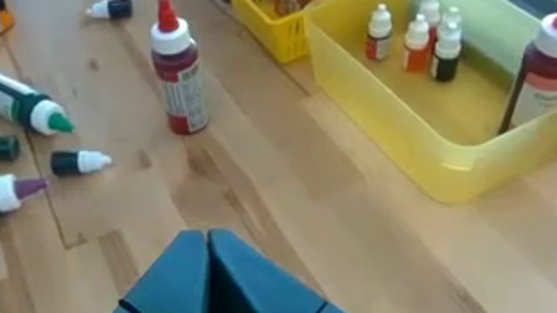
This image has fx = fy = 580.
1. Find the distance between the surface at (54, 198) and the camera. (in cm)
44 cm or so.
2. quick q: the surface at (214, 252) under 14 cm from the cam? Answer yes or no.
yes
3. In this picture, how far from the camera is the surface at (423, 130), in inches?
Around 15 in.
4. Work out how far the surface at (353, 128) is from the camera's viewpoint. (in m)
Its depth is about 0.47 m.
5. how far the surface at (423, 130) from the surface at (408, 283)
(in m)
About 0.10 m.
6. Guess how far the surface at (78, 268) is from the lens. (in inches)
Around 15 in.
